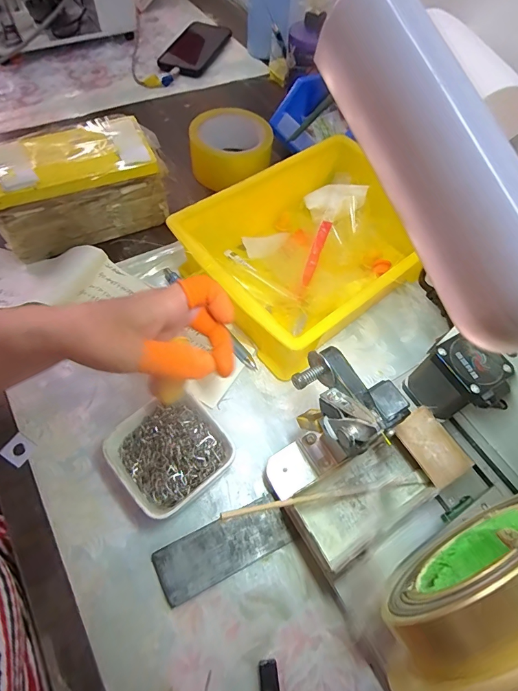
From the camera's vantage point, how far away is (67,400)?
1.099 feet

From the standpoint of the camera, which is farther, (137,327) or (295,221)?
(295,221)

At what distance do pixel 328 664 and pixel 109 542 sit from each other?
0.568 feet

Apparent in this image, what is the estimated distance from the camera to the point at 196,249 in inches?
13.01

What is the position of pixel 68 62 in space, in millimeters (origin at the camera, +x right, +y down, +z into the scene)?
(-313, -464, 637)

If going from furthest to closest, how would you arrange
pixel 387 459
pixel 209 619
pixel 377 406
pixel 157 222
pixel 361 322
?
pixel 157 222, pixel 361 322, pixel 387 459, pixel 209 619, pixel 377 406

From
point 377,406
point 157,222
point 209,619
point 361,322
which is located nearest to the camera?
point 377,406

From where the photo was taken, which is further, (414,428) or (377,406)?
(414,428)

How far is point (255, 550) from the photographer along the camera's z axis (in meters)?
0.288

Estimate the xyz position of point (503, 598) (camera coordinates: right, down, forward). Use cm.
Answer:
(8.0, 8.3, 12.7)

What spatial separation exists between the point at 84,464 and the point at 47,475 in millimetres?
28

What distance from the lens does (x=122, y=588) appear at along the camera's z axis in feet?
0.900

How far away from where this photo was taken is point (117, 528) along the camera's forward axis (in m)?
0.293

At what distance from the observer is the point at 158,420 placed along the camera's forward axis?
0.309 meters

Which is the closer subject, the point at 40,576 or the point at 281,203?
the point at 40,576

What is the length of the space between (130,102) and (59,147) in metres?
0.296

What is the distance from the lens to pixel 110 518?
0.970 feet

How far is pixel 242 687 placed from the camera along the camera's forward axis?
24.8 cm

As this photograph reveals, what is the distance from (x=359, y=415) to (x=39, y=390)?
279mm

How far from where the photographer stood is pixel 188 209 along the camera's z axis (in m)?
0.361

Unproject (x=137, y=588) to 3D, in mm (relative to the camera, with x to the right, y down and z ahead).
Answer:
(-86, 173, 275)

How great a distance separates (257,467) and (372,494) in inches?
3.63

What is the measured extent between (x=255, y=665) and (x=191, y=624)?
49mm
